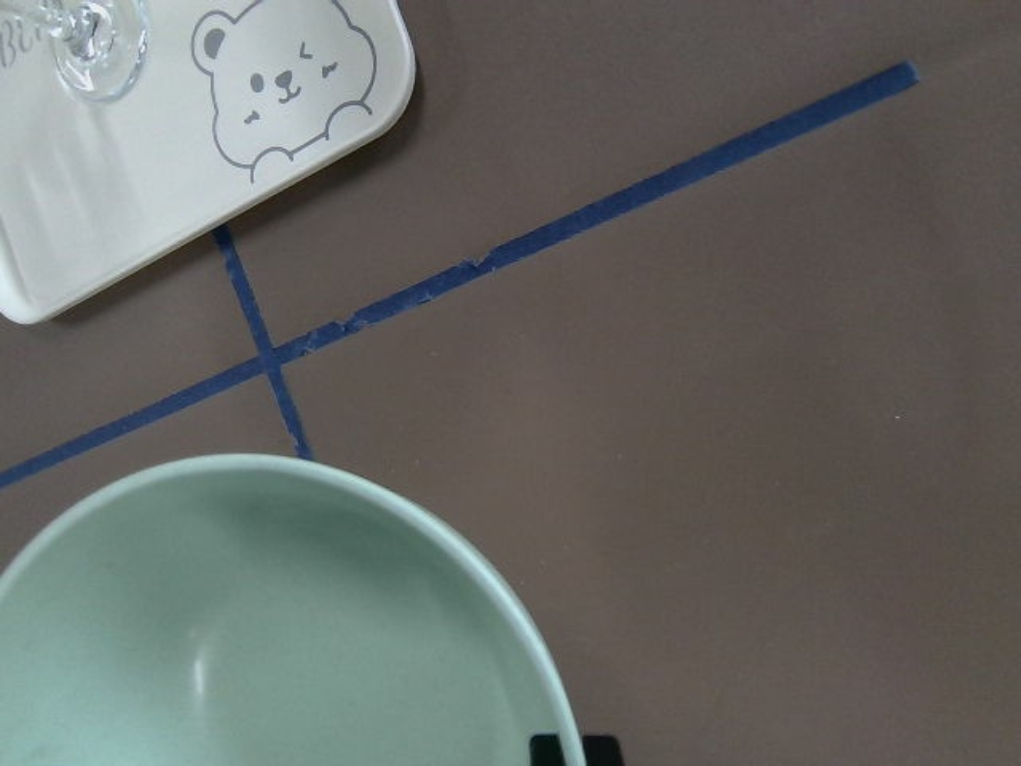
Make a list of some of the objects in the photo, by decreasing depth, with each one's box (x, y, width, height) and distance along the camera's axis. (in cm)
clear wine glass: [0, 0, 148, 101], 40.5 cm
white bear tray: [0, 0, 415, 322], 38.3 cm

